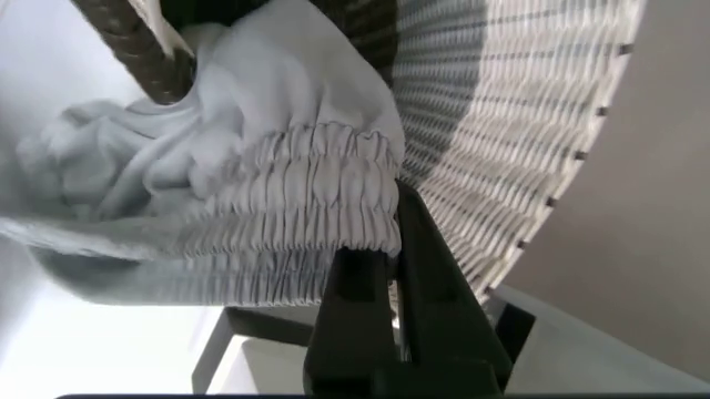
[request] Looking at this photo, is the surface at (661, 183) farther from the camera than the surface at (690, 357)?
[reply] Yes.
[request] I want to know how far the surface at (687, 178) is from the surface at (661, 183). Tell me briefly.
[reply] The distance is about 36 millimetres.
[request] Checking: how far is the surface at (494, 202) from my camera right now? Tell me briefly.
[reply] Close to 303 millimetres.
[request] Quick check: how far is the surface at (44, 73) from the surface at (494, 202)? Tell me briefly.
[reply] I'd say 570 millimetres.
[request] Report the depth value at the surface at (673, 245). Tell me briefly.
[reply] Roughly 630 millimetres from the viewpoint.
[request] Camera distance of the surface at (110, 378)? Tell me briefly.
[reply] 583 millimetres, roughly.
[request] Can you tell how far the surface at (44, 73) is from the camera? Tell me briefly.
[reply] 462 millimetres.
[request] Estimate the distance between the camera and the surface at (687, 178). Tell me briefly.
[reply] 640 millimetres, roughly.
